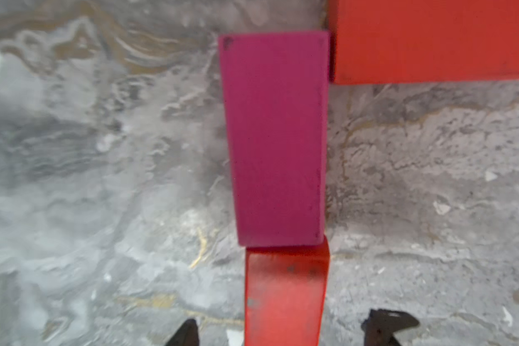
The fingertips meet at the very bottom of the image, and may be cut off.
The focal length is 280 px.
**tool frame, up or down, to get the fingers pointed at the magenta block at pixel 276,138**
up

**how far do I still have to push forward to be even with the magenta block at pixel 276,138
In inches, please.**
~0.5 in

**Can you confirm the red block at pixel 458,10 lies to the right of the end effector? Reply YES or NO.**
YES

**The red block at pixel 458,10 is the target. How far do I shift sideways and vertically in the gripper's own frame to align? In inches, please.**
1.6 in to the right and 3.6 in up

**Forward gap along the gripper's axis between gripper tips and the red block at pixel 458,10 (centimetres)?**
~1.5 cm

